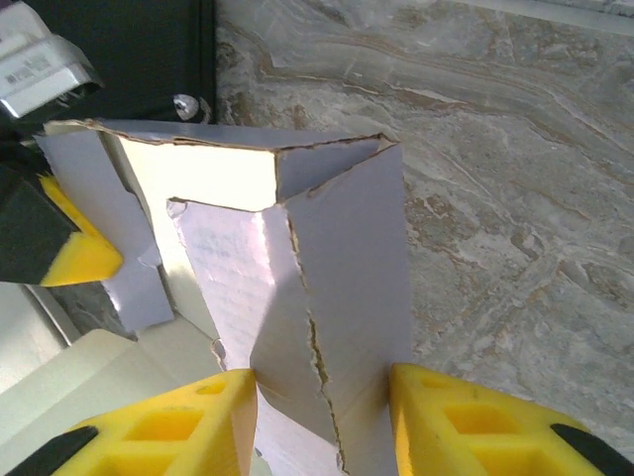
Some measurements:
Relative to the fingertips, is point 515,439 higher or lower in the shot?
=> Point 515,439 is lower in the shot.
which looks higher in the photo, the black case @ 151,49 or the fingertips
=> The black case @ 151,49 is higher in the photo.
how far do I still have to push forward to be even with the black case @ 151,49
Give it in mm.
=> About 325 millimeters.
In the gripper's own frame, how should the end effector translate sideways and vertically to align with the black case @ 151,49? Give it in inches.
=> Aligning the claw with the black case @ 151,49 in the end effector's frame takes 6.1 inches left and 3.1 inches up.
